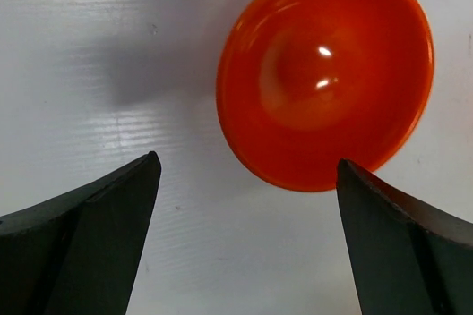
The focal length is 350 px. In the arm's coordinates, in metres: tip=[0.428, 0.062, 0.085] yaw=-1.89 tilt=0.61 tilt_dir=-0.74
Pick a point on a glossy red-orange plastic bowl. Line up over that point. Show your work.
Glossy red-orange plastic bowl: pixel (325, 75)
Going straight down, the gripper lands at: (240, 151)
Gap right in the image ≈ 0.059 m
Gap up in the image ≈ 0.026 m
Image right, in the arm's axes = (cos(yaw), sin(yaw)) = (cos(-1.89), sin(-1.89)) = (-0.314, -0.949)
Image up, in the arm's axes = (-sin(yaw), cos(yaw)) = (0.949, -0.314)
Move = gap right × image right + gap up × image up = 0.059 × (-0.314, -0.949) + 0.026 × (0.949, -0.314) = (0.006, -0.064) m
New position = tip + move = (0.428, 0.062) + (0.006, -0.064) = (0.434, -0.002) m
Length of the move = √(0.006² + (-0.064)²) = 0.064 m
Already lined up (within 0.02 m)? 0.064 ≥ 0.02, so no
